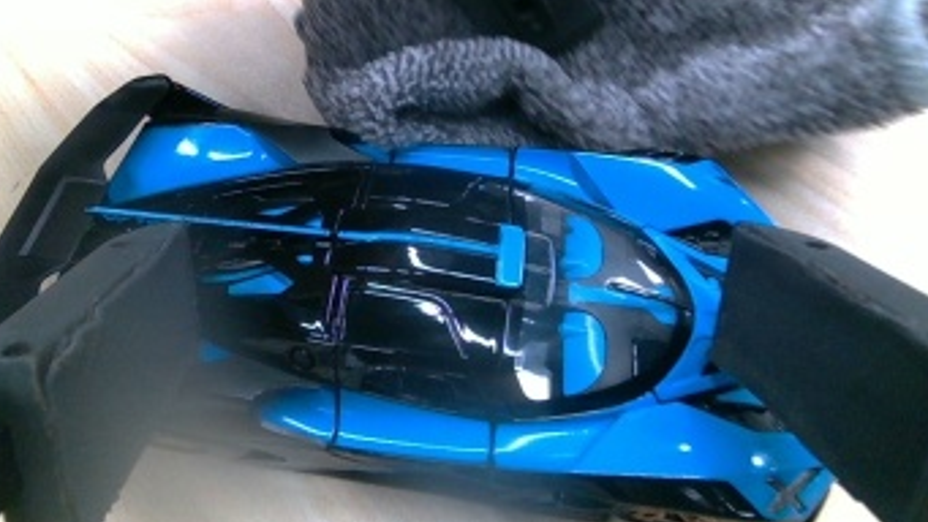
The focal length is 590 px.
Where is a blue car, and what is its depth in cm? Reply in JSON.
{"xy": [461, 292], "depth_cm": 9.4}
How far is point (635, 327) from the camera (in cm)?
9.8
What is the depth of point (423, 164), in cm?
11.4
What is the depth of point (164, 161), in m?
0.118
